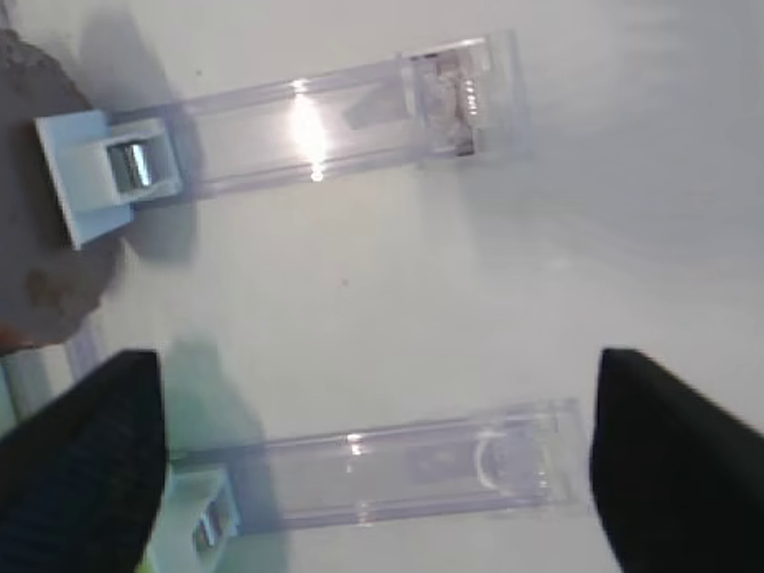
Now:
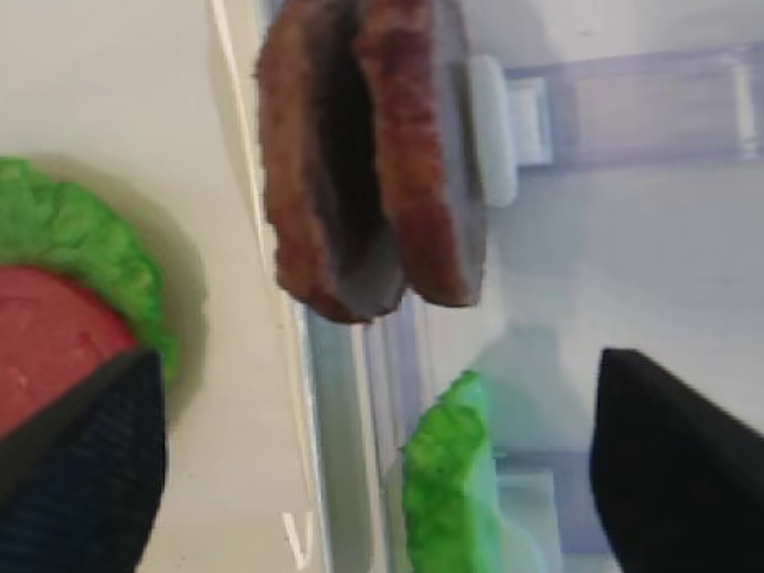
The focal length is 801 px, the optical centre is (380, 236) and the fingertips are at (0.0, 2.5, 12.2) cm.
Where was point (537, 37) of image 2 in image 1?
[160, 78]
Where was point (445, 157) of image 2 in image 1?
out of view
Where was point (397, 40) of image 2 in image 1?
out of view
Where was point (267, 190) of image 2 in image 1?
out of view
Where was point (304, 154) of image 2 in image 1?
out of view
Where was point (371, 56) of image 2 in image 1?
out of view
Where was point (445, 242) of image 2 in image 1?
out of view
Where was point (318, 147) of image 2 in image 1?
out of view
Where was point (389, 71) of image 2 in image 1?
out of view
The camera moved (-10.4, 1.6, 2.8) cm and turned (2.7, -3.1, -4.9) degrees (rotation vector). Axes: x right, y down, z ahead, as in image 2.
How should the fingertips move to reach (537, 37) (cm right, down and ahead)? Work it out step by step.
Same point in image 1: (160, 78)
Lens distortion: small
Without the rotation = (160, 78) rotated by (-2.7, 3.1, 4.9) degrees = (220, 103)
Shift in x = 220 - 537 = -317 px
Pixels from centre = 220 - 380 = -160 px
Depth = (focal length * move right - pixels from centre * move ahead) / shift = (801 * (-10.4) - (-160) * 2.8) / (-317) = (-8330.4 - (-448)) / (-317) = -7882.4 / (-317) = 24.9 cm
Right of the camera = (x - centre x) * depth / focal length = (537 - 380) * 24.9 / 801 = 4.9 cm
Down from the camera = (y - centre y) * depth / focal length = (37 - 236) * 24.9 / 801 = -6.2 cm
From the fingertips = (right, down, depth) - fingertips = (4.9, -6.2, 24.9) - (0.0, 2.5, 12.2) = (4.9, -8.7, 12.7) cm
Between the fingers? no
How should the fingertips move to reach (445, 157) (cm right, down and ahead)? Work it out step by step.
Same point in image 1: out of view, so can't triangulate
Estimated depth ≈ 16.6 cm
Right of the camera = (x - centre x) * depth / focal length = (445 - 380) * 16.6 / 801 = 1.3 cm
Down from the camera = (y - centre y) * depth / focal length = (157 - 236) * 16.6 / 801 = -1.6 cm
From the fingertips = (right, down, depth) - fingertips = (1.3, -1.6, 16.6) - (0.0, 2.5, 12.2) = (1.3, -4.1, 4.4) cm
Between the fingers? no
